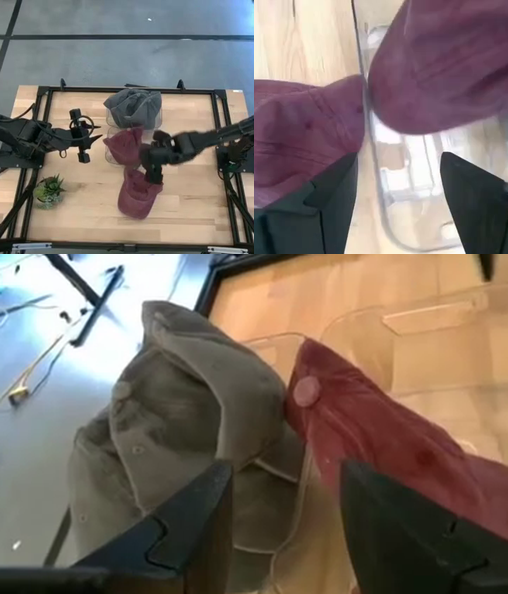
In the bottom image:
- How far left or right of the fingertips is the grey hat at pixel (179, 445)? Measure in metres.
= left 0.052
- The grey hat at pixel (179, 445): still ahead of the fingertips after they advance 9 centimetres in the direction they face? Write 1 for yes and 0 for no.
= 1
